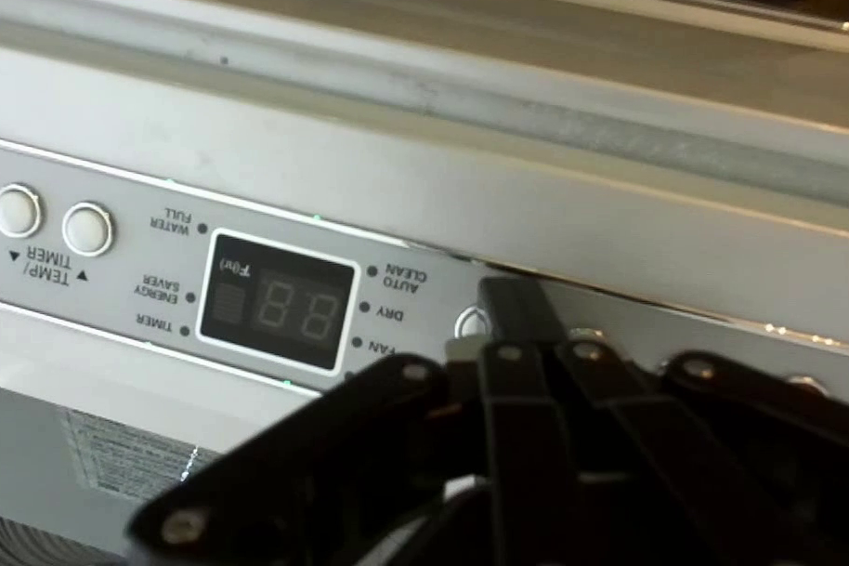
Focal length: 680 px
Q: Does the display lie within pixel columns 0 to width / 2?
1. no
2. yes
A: 2. yes
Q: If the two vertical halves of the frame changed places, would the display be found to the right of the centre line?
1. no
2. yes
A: 2. yes
